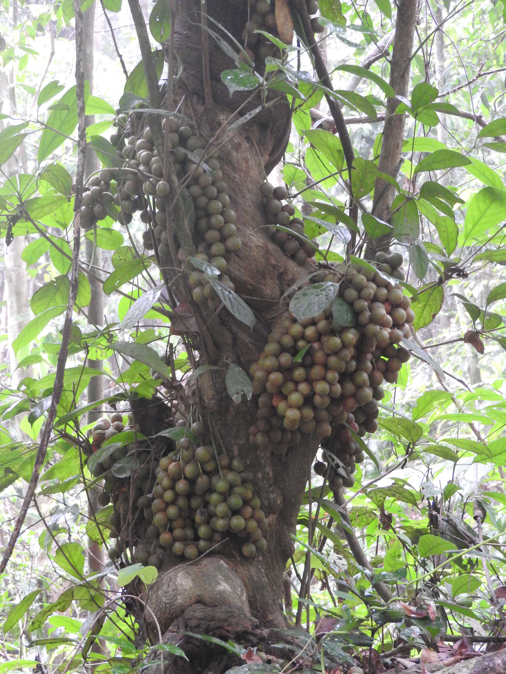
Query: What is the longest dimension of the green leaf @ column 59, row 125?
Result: I'd put the green leaf @ column 59, row 125 at 0.16 metres.
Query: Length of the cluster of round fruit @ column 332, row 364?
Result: Maybe 0.32 metres.
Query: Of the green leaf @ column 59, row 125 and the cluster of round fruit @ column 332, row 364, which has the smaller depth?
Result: The cluster of round fruit is closest.
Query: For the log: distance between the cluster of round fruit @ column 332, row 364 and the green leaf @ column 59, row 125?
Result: ~0.70 metres
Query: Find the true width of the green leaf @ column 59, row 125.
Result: Around 0.05 metres, I'd say.
